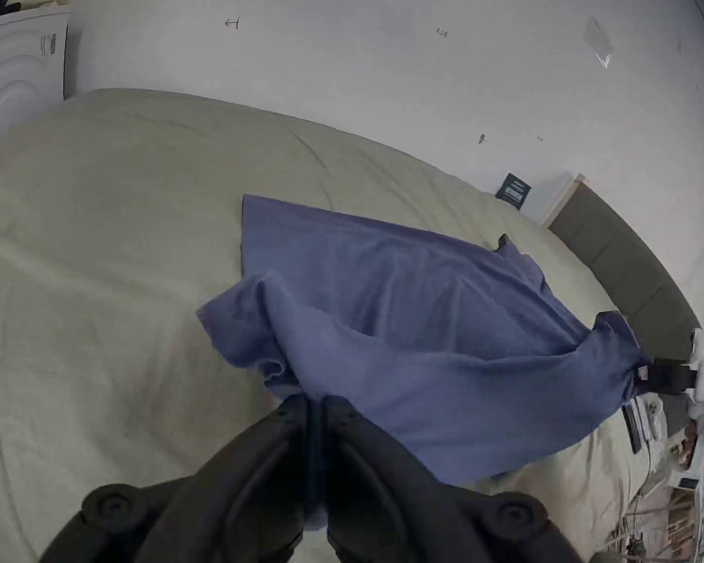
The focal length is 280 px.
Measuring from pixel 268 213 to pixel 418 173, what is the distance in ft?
1.865

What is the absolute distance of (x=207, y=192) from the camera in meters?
0.310

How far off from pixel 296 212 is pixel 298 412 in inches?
11.29

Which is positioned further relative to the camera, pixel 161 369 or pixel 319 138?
pixel 319 138

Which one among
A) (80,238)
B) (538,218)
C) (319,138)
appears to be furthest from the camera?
(538,218)

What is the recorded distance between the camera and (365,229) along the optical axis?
14.27 inches

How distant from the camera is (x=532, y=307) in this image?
387mm

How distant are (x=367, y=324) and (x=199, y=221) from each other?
213 mm

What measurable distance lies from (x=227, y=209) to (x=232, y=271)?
102 mm

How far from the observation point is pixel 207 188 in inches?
12.43

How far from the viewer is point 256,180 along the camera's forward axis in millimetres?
374

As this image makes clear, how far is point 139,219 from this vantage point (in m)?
0.236

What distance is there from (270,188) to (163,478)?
36.4 centimetres

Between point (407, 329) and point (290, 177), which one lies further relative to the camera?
point (290, 177)

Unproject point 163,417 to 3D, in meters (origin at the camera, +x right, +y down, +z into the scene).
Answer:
(-0.123, 0.092, 0.140)

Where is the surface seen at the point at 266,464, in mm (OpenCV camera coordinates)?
(-23, 52, 64)

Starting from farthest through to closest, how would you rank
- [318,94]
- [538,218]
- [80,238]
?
[538,218]
[318,94]
[80,238]

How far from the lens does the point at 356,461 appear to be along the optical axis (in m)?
0.069

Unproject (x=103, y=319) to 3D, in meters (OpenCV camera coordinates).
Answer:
(-0.195, 0.031, 0.157)

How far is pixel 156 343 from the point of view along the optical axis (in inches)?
6.68

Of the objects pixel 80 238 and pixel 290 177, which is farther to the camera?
pixel 290 177

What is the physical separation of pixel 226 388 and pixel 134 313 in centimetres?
9.9

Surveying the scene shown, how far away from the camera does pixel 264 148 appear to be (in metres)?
0.472
